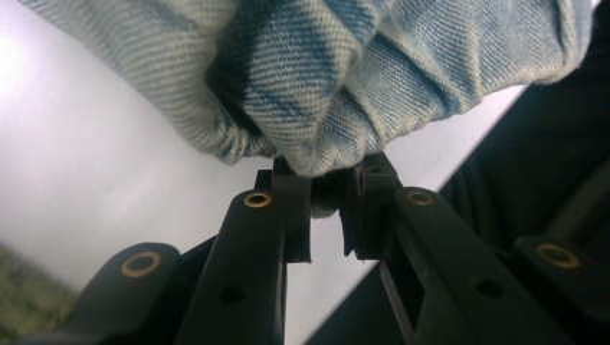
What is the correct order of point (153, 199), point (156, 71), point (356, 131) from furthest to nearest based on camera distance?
point (153, 199) > point (356, 131) > point (156, 71)

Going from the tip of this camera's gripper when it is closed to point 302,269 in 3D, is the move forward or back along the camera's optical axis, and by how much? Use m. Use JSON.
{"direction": "forward", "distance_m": 0.040}

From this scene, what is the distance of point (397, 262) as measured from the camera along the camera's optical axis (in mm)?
81

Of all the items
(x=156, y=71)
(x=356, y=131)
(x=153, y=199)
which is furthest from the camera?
(x=153, y=199)

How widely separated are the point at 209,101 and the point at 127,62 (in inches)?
0.69

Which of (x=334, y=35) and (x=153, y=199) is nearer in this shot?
(x=334, y=35)

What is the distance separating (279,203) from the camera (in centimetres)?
8.0

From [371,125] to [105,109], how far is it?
0.358 ft

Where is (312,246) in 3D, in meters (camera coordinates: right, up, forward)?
(0.004, -0.034, 0.146)

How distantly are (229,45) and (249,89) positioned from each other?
10 mm

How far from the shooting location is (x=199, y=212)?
13.8 centimetres

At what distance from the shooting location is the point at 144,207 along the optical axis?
0.442 feet

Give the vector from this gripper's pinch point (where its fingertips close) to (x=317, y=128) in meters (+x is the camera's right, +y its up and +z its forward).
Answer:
(-0.002, 0.006, -0.032)

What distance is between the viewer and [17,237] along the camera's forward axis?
131 millimetres

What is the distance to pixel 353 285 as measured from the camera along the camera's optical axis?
15.1 centimetres

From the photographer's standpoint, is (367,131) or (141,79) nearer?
(141,79)

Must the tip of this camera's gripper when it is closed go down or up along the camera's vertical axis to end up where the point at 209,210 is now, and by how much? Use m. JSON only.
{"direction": "down", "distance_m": 0.021}

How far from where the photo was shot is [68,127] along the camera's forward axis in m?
0.126

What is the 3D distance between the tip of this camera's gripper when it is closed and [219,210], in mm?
57

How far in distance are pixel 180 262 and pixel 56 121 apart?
0.105m

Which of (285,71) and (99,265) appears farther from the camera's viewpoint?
(99,265)

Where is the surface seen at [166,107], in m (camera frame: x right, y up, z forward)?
(-0.030, 0.014, 0.066)

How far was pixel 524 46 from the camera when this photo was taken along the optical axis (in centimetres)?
7.6

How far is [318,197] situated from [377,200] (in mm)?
24

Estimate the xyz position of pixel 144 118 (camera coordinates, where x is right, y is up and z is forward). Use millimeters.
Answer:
(-67, 22, 129)

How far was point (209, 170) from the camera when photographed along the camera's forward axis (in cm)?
13.5

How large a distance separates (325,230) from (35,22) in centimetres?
14.4
